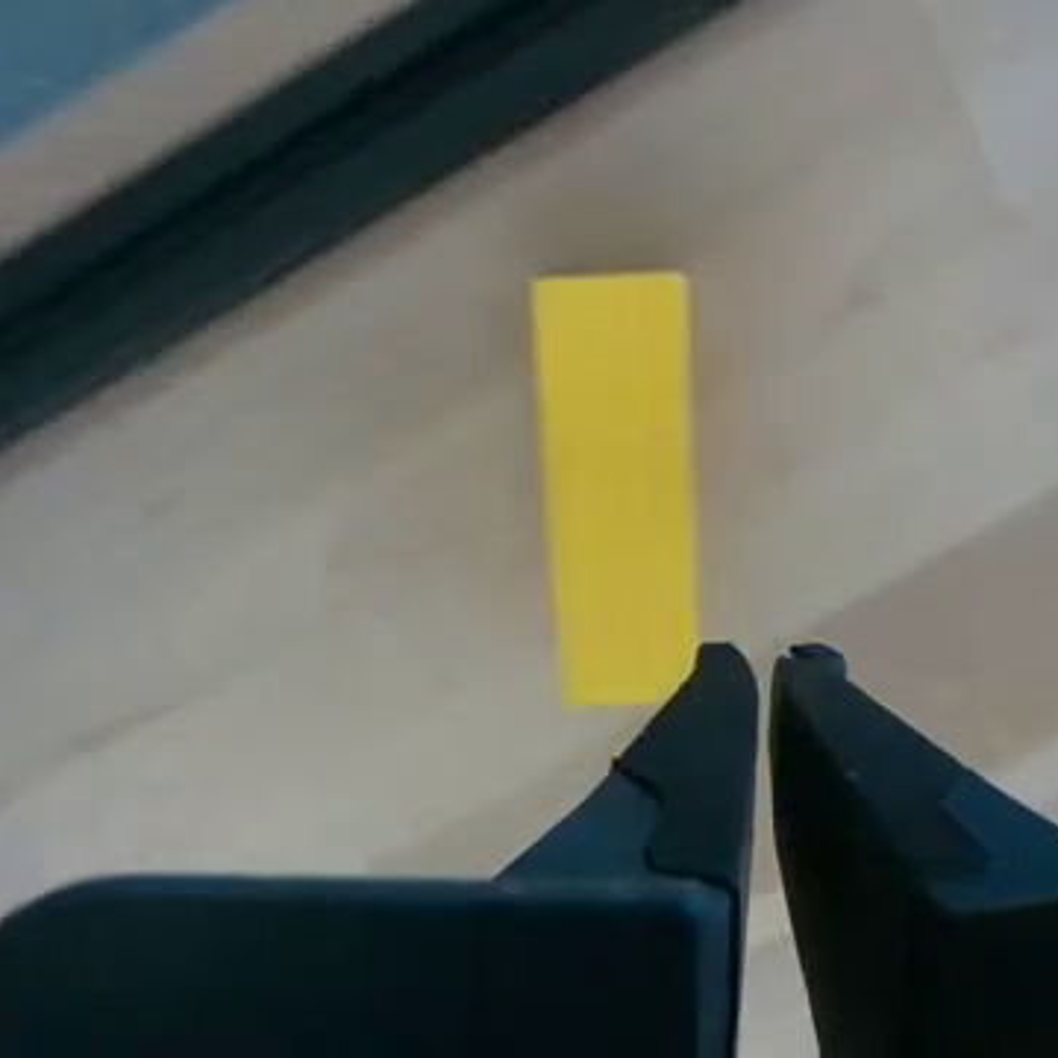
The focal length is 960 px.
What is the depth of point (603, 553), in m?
0.16
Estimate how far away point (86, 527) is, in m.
0.16
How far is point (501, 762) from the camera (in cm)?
17.8
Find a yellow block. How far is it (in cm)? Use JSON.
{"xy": [612, 318], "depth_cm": 14.8}
